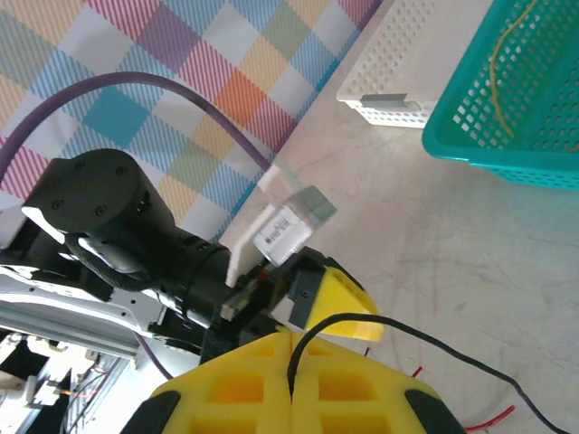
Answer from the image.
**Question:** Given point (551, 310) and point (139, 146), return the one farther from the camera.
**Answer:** Point (139, 146)

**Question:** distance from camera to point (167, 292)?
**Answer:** 25 centimetres

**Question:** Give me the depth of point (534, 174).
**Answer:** 31 centimetres

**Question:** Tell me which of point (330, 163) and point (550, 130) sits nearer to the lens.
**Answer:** Point (550, 130)

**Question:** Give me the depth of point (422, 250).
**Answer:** 41 centimetres

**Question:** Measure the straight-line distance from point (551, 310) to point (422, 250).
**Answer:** 14 centimetres

